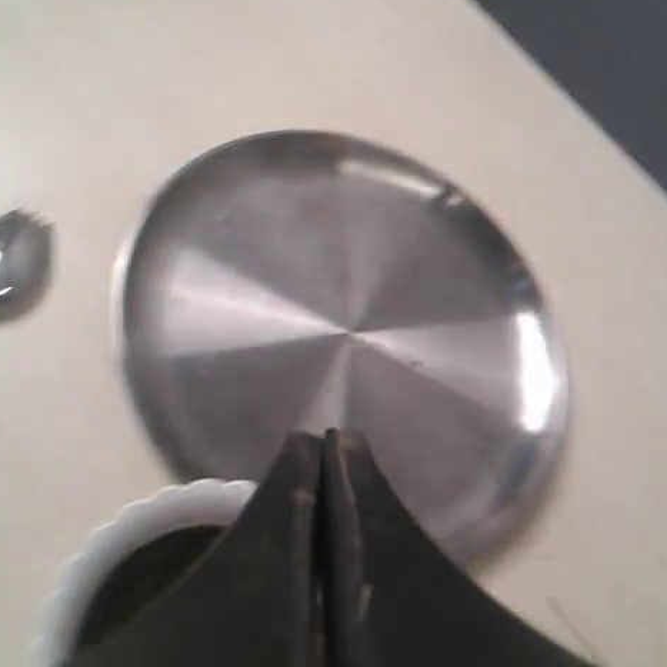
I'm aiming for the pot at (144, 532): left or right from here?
Left, I think.
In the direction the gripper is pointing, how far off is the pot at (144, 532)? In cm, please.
I'd say 11.9 centimetres.
